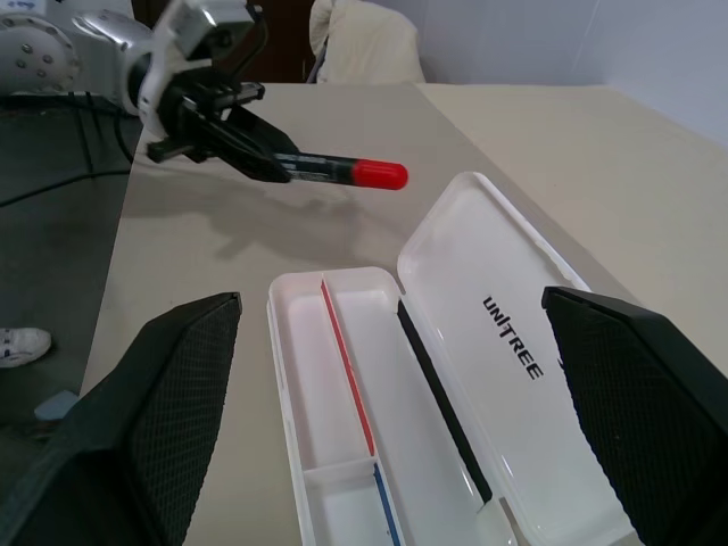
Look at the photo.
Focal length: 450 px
From the viewpoint of this photo, the spot at (82, 40) is 11.2 in away.
From where the picture was taken, the spot at (488, 206) is about 10.1 in away.
The camera sees the spot at (283, 317) at a depth of 12.0 in.
Comparing the spot at (370, 439) with the spot at (345, 174), the object at greater depth is the spot at (345, 174).
The range from the camera to the spot at (257, 278) is 12.9 in.
The spot at (127, 298) lies at roughly 11.8 in from the camera.
